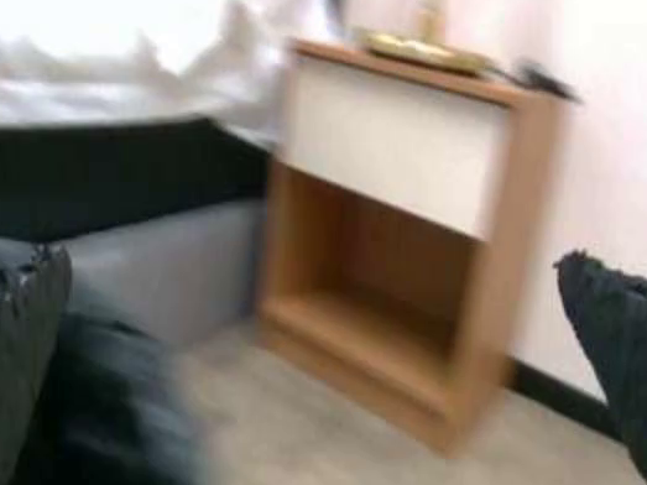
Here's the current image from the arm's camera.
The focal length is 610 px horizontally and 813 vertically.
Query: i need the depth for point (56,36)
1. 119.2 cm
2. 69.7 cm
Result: 2
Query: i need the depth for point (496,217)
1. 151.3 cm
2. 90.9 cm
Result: 2
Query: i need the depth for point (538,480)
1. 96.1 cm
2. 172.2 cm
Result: 1
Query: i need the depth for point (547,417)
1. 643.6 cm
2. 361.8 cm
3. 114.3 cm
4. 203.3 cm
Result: 3
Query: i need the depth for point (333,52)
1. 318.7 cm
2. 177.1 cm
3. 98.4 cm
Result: 3
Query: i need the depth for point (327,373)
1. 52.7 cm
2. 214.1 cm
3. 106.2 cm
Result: 3
